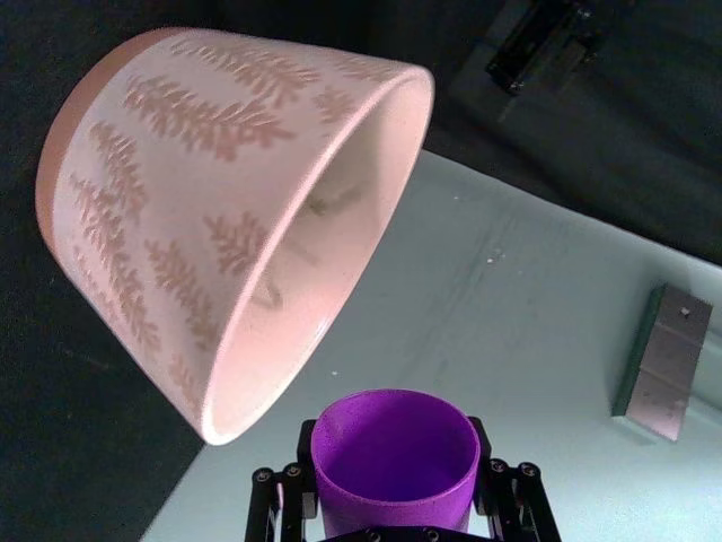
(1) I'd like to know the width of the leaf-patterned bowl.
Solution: Just about 13.4 cm.
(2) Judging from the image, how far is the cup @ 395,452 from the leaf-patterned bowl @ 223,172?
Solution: It comes to 11.9 cm.
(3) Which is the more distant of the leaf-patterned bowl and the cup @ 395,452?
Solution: The cup, it's more distant.
